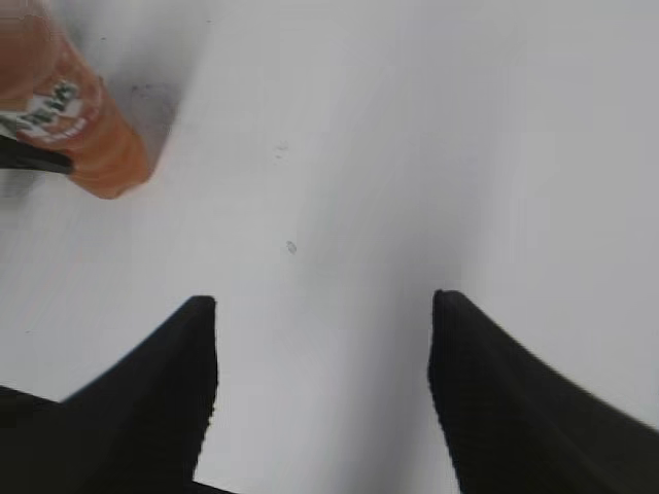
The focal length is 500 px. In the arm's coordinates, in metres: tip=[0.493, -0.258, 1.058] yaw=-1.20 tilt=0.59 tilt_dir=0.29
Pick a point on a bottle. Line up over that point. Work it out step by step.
Bottle: at (72, 119)
Spot straight below the gripper: (303, 317)
Error right in the picture ≈ -0.134 m
Error up in the picture ≈ 0.116 m
Picture right, in the arm's axes = (cos(yaw), sin(yaw)) = (cos(-1.20), sin(-1.20)) = (0.362, -0.932)
Picture up, in the arm's axes = (-sin(yaw), cos(yaw)) = (0.932, 0.362)
Move = error right * picture right + error up * picture up = -0.134 * (0.362, -0.932) + 0.116 * (0.932, 0.362) = (0.060, 0.167) m
New position = tip + move = (0.493, -0.258) + (0.060, 0.167) = (0.553, -0.091) m
Distance to move = sqrt(0.060^2 + 0.167^2) = 0.177 m
Lined up to begin with (within 0.02 m)? 0.177 >= 0.02, so no
